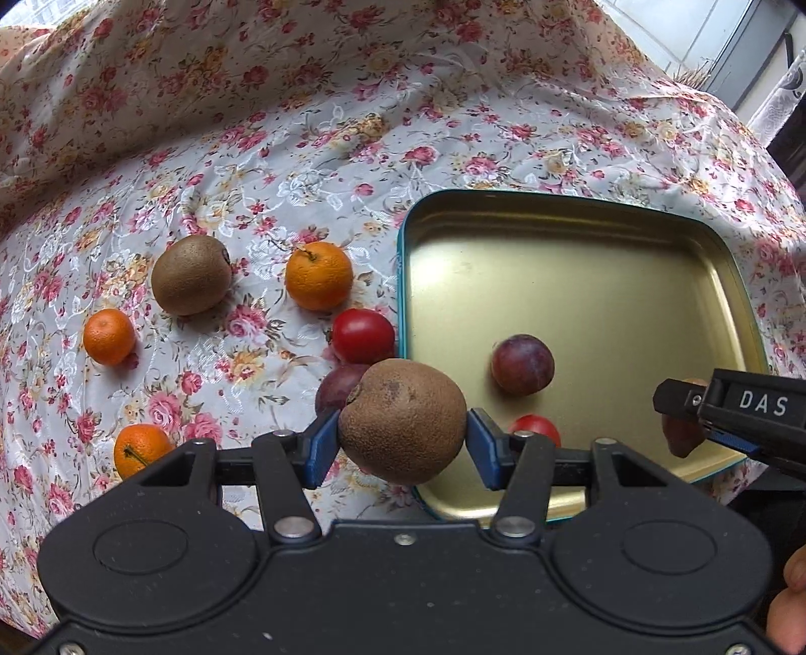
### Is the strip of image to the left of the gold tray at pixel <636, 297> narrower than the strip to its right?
No.

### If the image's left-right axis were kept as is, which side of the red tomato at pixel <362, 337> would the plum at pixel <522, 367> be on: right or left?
Right.

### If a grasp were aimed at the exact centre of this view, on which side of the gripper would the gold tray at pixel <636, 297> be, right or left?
Right.

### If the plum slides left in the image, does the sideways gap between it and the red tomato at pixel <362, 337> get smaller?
Yes.

